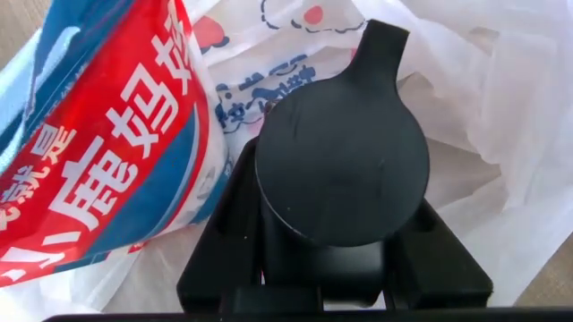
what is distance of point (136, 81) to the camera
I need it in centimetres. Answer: Estimated at 11.8cm.
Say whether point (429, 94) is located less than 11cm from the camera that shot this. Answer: No.
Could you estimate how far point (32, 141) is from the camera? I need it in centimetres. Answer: 9.4cm, roughly.
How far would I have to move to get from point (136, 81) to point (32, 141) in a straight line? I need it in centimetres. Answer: ~4.1cm
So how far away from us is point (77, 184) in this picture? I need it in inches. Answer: About 4.5in from the camera.
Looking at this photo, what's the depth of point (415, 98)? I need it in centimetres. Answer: It's roughly 22.2cm from the lens.
